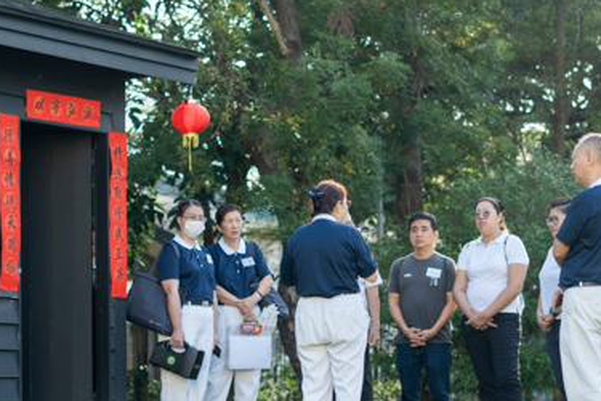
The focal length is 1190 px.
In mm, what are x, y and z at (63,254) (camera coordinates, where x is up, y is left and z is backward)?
(-463, 2045, -10247)

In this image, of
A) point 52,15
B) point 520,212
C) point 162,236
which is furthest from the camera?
point 162,236

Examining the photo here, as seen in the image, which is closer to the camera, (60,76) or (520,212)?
(60,76)

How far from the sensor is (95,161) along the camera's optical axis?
10.0 metres

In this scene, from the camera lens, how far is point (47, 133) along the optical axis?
10315mm

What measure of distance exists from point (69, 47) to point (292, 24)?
7.63 metres

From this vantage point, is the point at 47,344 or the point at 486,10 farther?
the point at 486,10

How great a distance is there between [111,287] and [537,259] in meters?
7.36

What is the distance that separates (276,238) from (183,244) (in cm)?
697

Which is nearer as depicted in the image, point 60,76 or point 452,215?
point 60,76

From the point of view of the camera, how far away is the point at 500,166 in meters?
17.9

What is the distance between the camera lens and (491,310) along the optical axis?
8.91 metres

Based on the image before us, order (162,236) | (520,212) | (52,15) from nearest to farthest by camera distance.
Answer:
(52,15)
(520,212)
(162,236)

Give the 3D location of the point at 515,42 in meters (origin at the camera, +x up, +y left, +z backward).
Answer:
(3.17, -4.32, -23.96)

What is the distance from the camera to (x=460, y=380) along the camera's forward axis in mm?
15881

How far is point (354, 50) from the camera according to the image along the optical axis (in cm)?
1657

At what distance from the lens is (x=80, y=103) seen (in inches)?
383

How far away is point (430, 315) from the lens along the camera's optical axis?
30.2ft

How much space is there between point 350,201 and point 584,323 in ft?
29.7

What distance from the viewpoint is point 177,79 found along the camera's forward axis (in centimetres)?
1003

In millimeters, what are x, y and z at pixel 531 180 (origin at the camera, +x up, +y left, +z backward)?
(276, -3176, -16426)

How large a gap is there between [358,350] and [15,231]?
9.97ft

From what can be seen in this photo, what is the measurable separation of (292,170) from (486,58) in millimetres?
4086
